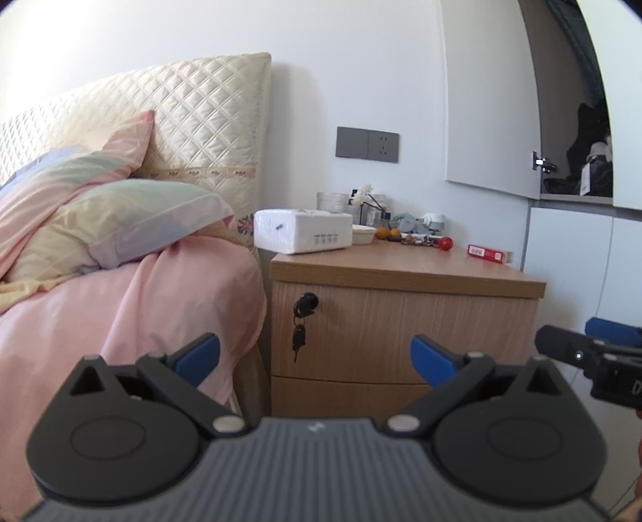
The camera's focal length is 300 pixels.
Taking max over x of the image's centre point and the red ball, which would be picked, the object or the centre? the object
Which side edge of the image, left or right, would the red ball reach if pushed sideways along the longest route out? left
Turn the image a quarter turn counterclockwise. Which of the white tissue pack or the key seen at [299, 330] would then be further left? the white tissue pack
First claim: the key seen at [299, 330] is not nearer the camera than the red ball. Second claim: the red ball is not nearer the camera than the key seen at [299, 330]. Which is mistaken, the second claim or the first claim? the first claim
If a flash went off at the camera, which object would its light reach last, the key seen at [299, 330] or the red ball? the red ball
